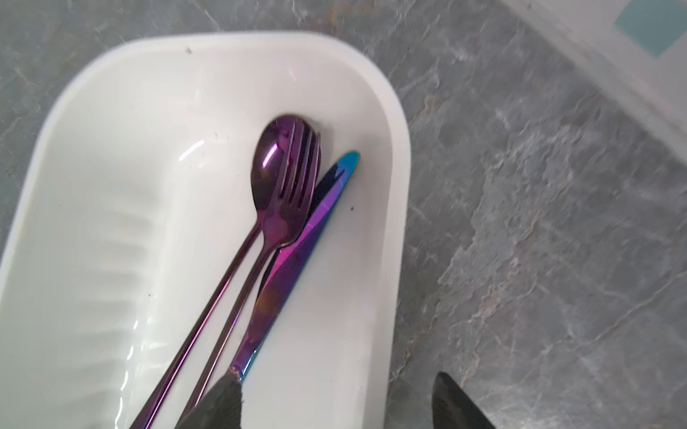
1. How far is the point at (342,70) from me, looking through this camera, in inches?
I'd say 4.8 inches.
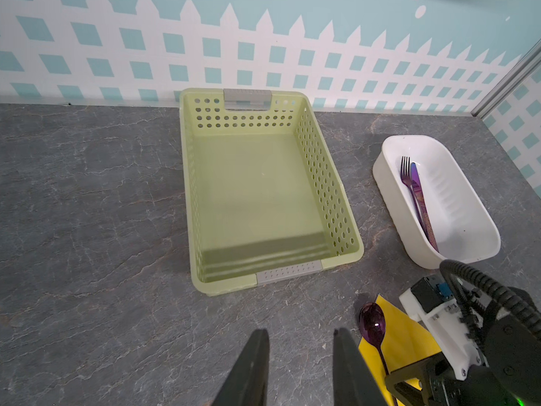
2. How far is the point at (131,153) from me, looking through this camera, in inches?
I'd say 16.9 inches.
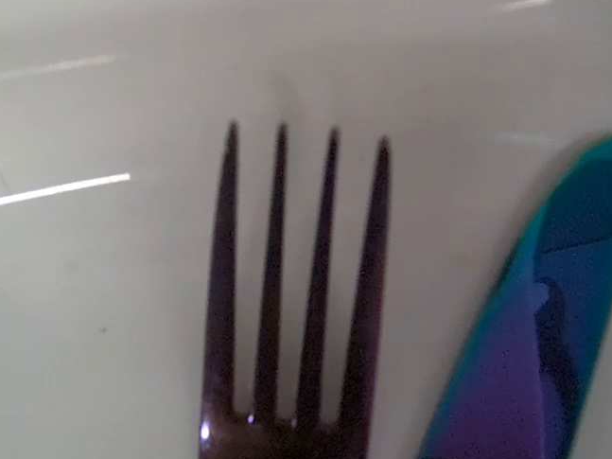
3. How far is the point at (434,192) from me, looking through this camera, in inches?
I'd say 3.4 inches.
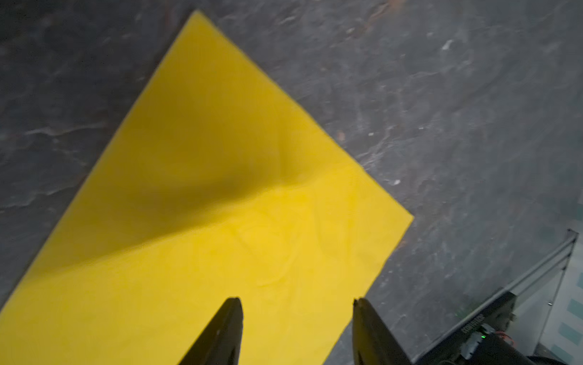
4. How far is the point at (43,303) from me, looking through this camera, in inches?
I'd say 4.1 inches.
